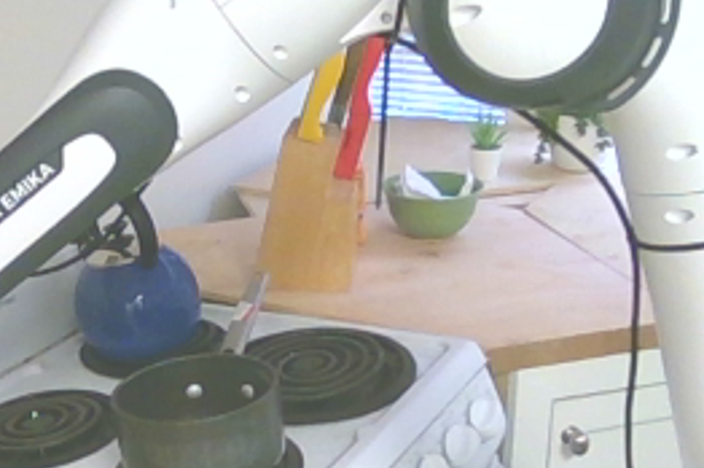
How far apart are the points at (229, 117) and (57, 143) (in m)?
0.100
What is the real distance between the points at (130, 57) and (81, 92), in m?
0.032
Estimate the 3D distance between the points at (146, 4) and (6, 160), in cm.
11.1
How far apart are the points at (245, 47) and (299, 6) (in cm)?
3.5
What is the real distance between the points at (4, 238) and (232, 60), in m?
0.155
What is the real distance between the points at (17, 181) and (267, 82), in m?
0.147
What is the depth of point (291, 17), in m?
0.565
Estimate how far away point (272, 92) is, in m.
0.608
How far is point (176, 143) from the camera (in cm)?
58.7
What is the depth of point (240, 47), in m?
0.574
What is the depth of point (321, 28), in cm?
57.4
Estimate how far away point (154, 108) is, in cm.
56.8
